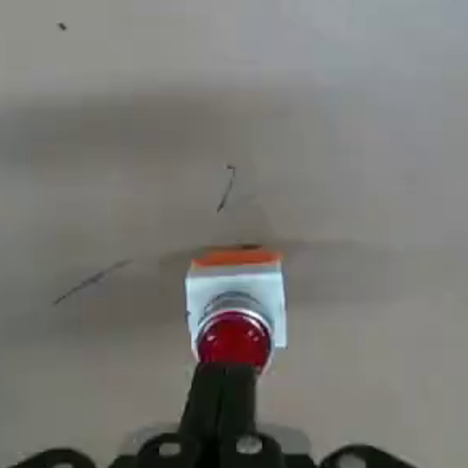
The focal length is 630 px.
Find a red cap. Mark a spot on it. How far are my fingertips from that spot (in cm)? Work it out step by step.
Where the fingertips would meet: pixel (230, 389), depth ≈ 15.6 cm
Red cap: pixel (235, 338), depth ≈ 20.6 cm
Forward = object depth - fingertip depth = 20.6 - 15.6 = 5.0 cm
Right of the fingertips ≈ -0.1 cm
Down from the fingertips ≈ 0.1 cm
Total distance = √(forward² + right² + down²) = √(5.0² + (-0.1)² + 0.1²) = 5.0 cm
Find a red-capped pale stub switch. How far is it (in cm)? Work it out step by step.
Pixel: (235, 285)
Edge pixels: (187, 308), (283, 308)
Size in the image = 283 - 187 = 96 px
Real size ≈ 3.6 cm
Depth = focal length · real size / size in the image = 630 · 3.6 / 96 = 23.6 cm
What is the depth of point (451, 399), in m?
0.29
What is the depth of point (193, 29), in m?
0.26
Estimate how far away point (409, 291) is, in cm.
28.2
